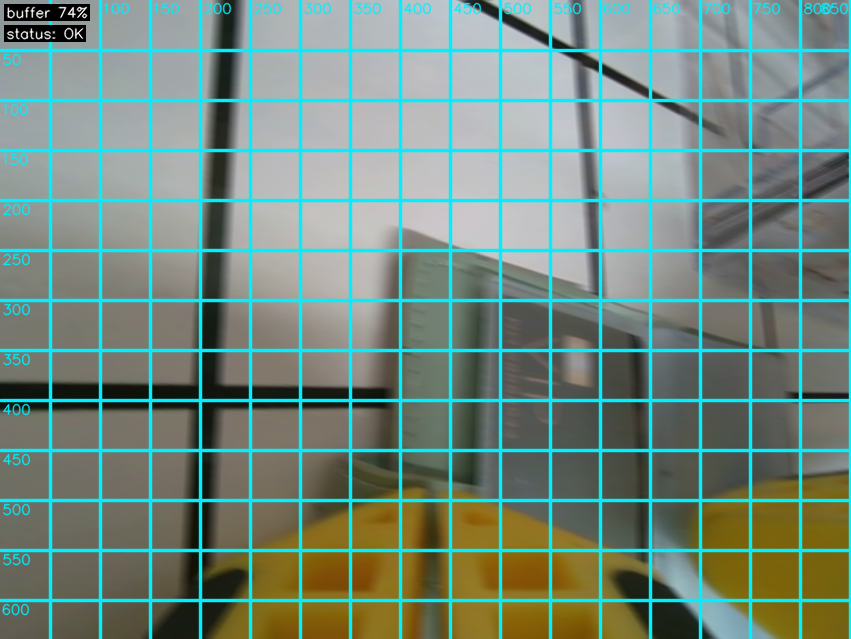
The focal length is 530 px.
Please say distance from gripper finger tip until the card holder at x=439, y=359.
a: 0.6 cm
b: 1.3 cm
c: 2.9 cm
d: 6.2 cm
c: 2.9 cm
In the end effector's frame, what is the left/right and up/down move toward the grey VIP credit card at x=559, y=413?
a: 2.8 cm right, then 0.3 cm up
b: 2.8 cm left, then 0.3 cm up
a: 2.8 cm right, then 0.3 cm up
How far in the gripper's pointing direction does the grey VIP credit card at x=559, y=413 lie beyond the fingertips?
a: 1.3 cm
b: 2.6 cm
b: 2.6 cm
